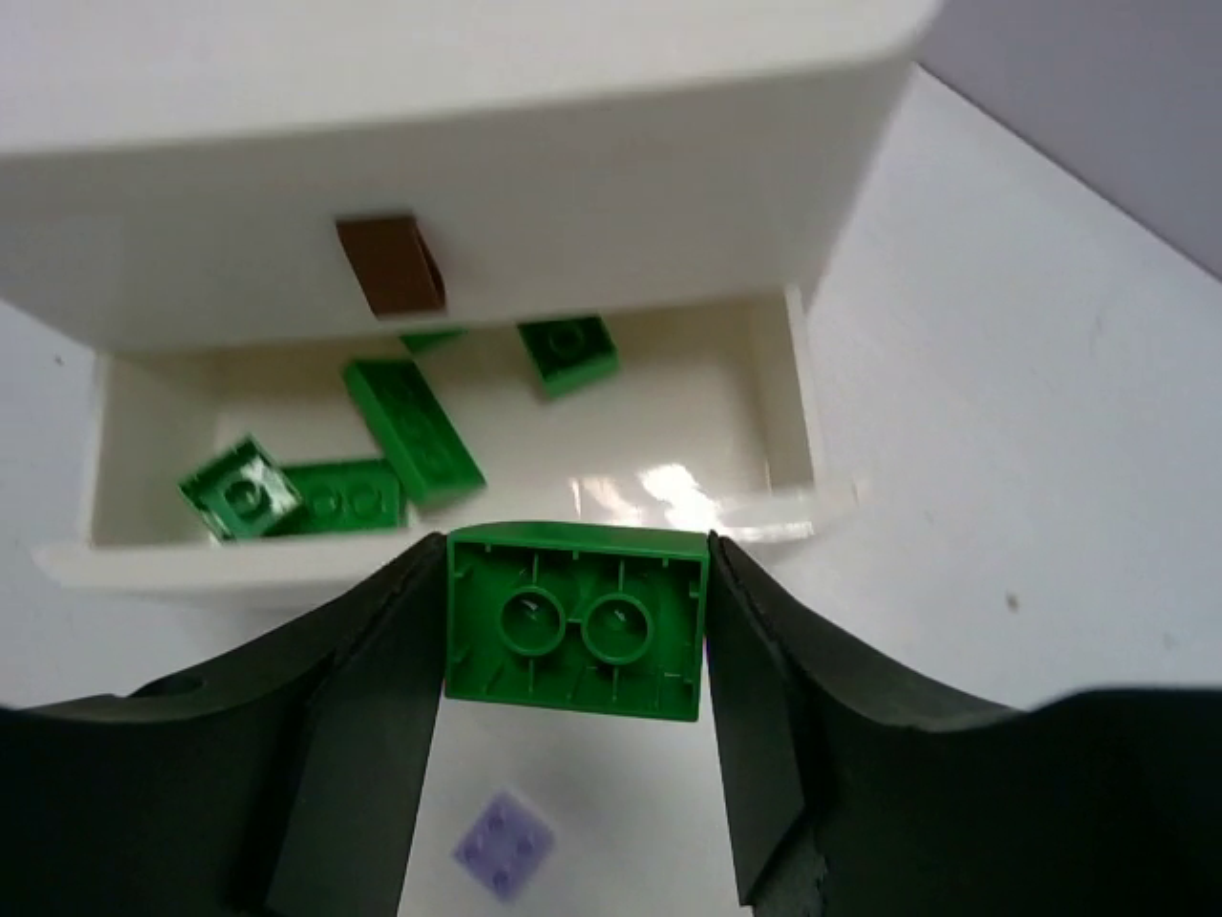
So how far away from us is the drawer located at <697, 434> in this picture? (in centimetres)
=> 30.3 cm.
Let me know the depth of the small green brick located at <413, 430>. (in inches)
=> 11.2 in.
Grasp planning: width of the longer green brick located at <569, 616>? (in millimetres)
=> 32 mm.
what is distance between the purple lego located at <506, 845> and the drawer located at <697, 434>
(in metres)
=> 0.197 m.
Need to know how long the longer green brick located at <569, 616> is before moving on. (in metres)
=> 0.046 m.
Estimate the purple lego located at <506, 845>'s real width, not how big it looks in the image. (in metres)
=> 0.032 m.
